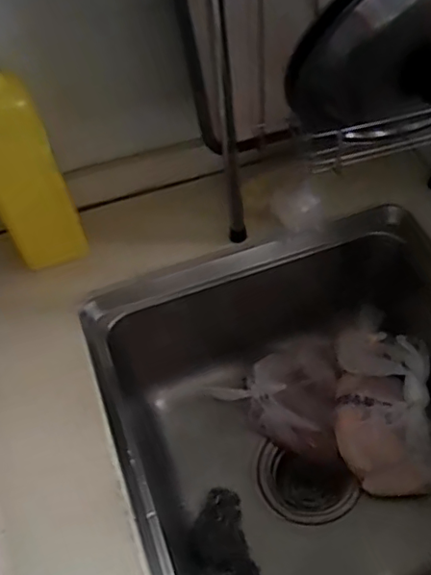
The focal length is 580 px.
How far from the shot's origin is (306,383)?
784 millimetres

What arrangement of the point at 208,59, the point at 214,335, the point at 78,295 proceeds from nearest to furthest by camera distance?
1. the point at 208,59
2. the point at 78,295
3. the point at 214,335

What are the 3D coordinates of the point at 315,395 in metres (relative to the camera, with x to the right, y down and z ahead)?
(0.136, 0.148, 0.775)

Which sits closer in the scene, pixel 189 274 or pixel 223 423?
pixel 189 274

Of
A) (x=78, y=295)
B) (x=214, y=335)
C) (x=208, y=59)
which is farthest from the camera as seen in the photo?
(x=214, y=335)

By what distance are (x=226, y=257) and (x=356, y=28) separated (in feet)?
1.100

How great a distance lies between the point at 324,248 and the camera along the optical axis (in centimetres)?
73.1

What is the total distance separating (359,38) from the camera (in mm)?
424

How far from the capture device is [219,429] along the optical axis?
2.560ft

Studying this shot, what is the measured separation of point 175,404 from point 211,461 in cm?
9.1

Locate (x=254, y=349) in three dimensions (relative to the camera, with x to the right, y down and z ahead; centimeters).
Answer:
(5.5, 8.6, 80.0)

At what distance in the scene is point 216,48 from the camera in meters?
0.519

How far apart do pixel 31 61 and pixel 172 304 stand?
33.5 centimetres

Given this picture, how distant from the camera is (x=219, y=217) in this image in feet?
2.280

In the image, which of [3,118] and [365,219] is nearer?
[3,118]

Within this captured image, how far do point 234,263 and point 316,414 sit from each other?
9.33 inches

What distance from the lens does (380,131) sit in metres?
0.540

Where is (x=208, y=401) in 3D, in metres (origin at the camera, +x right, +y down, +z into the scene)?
(-0.008, 0.154, 0.782)

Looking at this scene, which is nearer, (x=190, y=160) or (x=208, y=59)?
(x=208, y=59)

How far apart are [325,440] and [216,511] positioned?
0.168 m

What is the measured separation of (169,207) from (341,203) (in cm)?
21.0

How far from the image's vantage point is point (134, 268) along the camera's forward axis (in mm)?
671

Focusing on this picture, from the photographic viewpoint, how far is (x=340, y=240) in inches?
28.72
